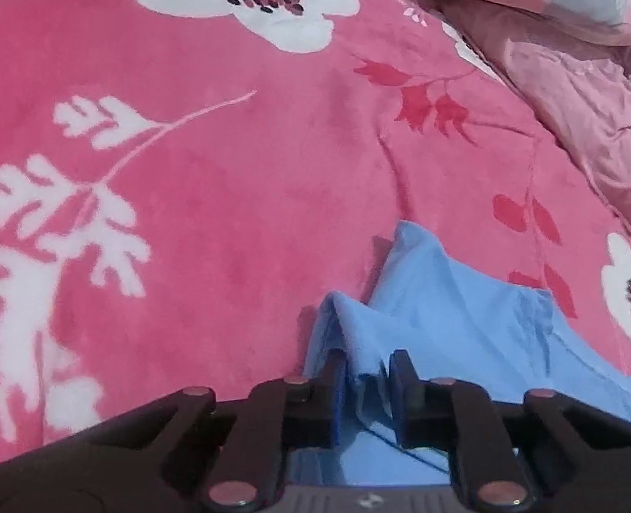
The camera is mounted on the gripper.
### depth check: the surface at x=241, y=448 vs the surface at x=221, y=171, which is farther
A. the surface at x=221, y=171 B. the surface at x=241, y=448
A. the surface at x=221, y=171

### Compute the norm of the vector from the surface at x=375, y=180 to the surface at x=359, y=414.
A. 27.3 inches B. 57.6 inches C. 12.9 inches D. 6.1 inches
D. 6.1 inches

### How distant is the surface at x=386, y=148 from the surface at x=241, y=448?
A. 10.3 inches B. 48.0 inches C. 22.2 inches
A. 10.3 inches

### which one is more distant the surface at x=386, y=148 or the surface at x=5, y=230
A. the surface at x=5, y=230 B. the surface at x=386, y=148
B. the surface at x=386, y=148

